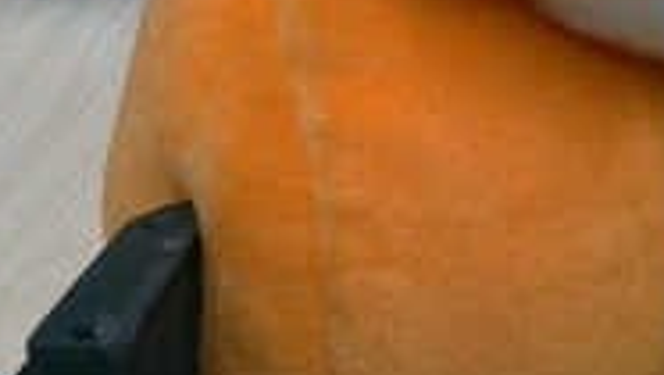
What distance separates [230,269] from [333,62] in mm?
23

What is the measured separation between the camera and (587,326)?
73 mm

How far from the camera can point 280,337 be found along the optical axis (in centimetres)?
7.5

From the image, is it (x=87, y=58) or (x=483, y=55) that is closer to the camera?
(x=483, y=55)

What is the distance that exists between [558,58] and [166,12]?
4.3 centimetres

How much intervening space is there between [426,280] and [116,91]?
227mm

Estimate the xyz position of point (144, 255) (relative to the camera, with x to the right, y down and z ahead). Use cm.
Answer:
(-1.8, 0.7, 7.7)

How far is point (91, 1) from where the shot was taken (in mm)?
319

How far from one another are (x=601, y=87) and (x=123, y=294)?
0.161 feet

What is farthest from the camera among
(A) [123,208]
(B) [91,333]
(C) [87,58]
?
(C) [87,58]

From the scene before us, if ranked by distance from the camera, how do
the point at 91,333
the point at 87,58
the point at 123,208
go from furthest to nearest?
the point at 87,58 > the point at 123,208 > the point at 91,333

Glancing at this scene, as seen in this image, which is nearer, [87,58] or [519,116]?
[519,116]

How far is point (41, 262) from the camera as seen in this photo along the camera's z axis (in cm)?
23.2

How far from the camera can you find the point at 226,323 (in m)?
0.079

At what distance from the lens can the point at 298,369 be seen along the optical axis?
0.245 ft

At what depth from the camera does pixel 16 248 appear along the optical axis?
237mm

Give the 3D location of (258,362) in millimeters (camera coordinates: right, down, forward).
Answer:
(-7, 17, 77)

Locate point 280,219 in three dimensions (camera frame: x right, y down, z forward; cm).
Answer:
(-0.5, 0.3, 7.5)

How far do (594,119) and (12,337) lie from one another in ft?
0.612

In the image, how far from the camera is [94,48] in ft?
0.978

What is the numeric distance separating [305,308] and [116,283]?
18 millimetres

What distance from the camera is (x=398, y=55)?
74 mm
